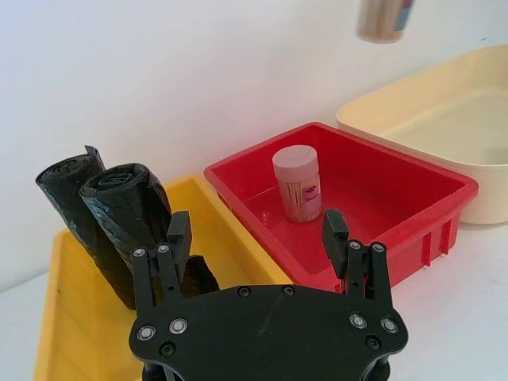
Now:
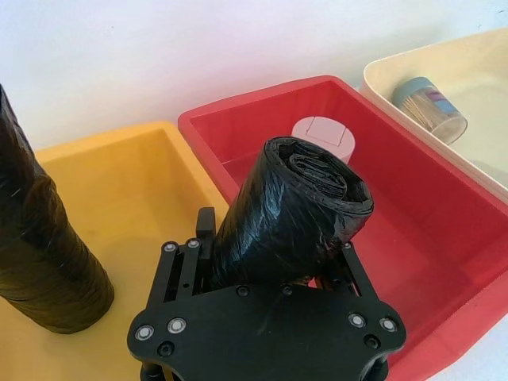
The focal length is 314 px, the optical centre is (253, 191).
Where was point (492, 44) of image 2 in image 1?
[457, 69]
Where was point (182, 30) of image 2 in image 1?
[192, 125]
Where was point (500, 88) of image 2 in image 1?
[486, 99]
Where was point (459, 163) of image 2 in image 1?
[397, 156]
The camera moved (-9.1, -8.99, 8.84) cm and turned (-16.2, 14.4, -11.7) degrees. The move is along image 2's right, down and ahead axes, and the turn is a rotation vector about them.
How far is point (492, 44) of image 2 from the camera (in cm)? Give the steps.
Match in image 1: (457, 69)
Lens distortion: small
Without the rotation = (457, 69) rotated by (16.2, -14.4, 11.7) degrees = (406, 17)
Shift in x = 406 - 492 = -86 px
Pixels from centre = 406 - 253 = 153 px
Depth = (focal length * move right - pixels from centre * move ahead) / shift = (314 * (-9.1) - 153 * 8.84) / (-86) = (-2857.4 - 1352.52) / (-86) = -4209.92 / (-86) = 49.0 cm
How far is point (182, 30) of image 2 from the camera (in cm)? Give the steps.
Match in image 1: (192, 125)
Lens distortion: small
Without the rotation = (192, 125) rotated by (16.2, -14.4, 11.7) degrees = (119, -10)
Shift in x = 119 - 182 = -63 px
Pixels from centre = 119 - 253 = -134 px
Depth = (focal length * move right - pixels from centre * move ahead) / shift = (314 * (-9.1) - (-134) * 8.84) / (-63) = (-2857.4 - (-1184.56)) / (-63) = -1672.84 / (-63) = 26.6 cm
